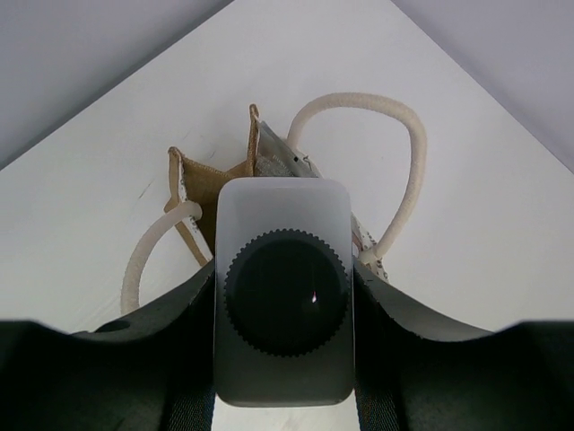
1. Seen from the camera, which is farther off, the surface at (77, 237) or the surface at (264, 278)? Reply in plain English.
The surface at (77, 237) is the more distant one.
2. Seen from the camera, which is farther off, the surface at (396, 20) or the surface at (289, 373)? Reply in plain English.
The surface at (396, 20) is the more distant one.
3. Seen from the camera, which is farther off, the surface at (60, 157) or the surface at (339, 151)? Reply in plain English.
The surface at (339, 151) is the more distant one.
